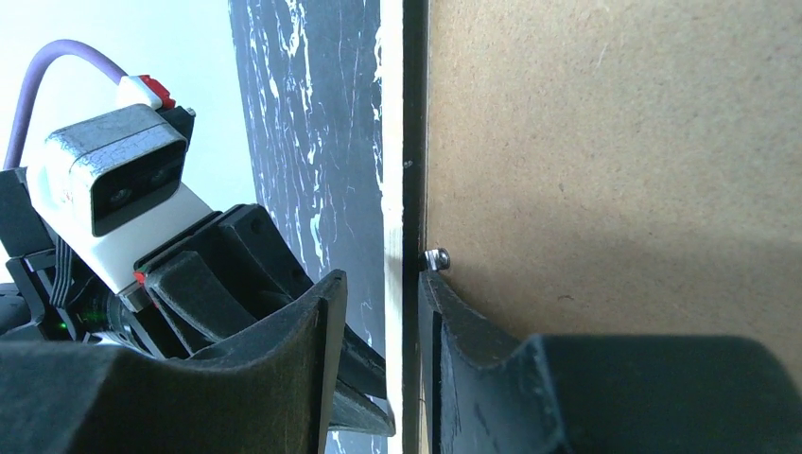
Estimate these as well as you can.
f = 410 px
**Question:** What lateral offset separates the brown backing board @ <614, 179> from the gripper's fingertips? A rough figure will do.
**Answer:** From here, 5 cm right.

